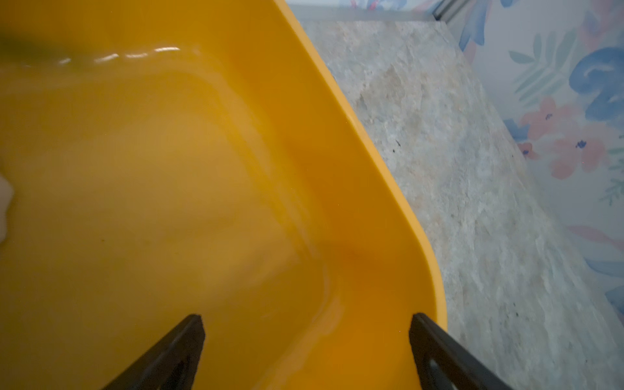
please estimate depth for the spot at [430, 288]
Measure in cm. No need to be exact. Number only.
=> 11
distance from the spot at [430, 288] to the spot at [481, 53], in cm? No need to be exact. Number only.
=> 53
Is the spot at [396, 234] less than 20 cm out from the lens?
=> yes
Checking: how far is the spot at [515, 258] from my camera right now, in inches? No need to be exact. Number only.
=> 11
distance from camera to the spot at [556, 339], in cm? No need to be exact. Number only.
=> 28
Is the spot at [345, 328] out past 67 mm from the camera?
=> yes
